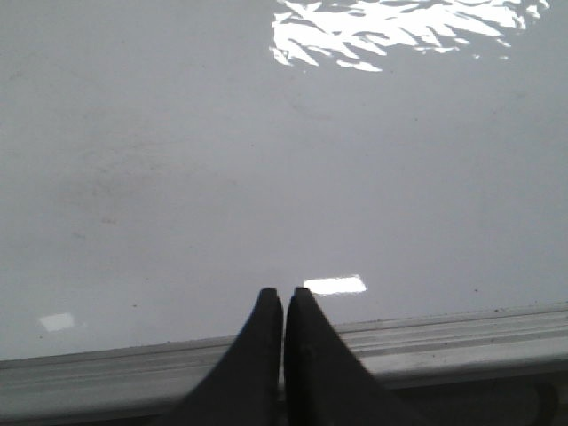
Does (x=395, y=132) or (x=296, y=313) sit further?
(x=395, y=132)

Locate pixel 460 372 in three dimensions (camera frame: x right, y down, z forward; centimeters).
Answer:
(5.9, 6.0, 14.9)

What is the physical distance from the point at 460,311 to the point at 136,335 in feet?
0.385

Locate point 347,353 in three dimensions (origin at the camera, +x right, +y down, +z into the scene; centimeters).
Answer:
(1.2, 3.0, 8.2)

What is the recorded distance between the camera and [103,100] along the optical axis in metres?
0.171

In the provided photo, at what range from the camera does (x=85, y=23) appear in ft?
0.563

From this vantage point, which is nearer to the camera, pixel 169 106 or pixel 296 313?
pixel 296 313

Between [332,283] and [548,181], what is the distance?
0.309 feet

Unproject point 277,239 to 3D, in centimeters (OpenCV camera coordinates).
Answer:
(-0.3, 1.7, 16.6)

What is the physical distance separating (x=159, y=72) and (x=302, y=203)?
0.076 metres

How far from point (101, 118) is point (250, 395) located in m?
0.136

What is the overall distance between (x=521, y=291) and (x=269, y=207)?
0.324 feet

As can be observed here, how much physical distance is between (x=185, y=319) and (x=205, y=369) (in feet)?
0.061

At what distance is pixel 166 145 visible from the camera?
0.170m

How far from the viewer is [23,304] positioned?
0.509ft

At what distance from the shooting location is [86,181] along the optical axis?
16.6 cm

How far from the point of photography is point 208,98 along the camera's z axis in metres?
0.174

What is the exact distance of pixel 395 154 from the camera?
172 mm

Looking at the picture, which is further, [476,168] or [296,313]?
[476,168]

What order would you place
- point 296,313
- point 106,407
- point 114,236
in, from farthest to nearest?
point 114,236, point 106,407, point 296,313

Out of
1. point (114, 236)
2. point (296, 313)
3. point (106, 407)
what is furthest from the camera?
point (114, 236)

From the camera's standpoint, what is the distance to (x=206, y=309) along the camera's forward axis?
0.157m

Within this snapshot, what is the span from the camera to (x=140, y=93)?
0.564 ft
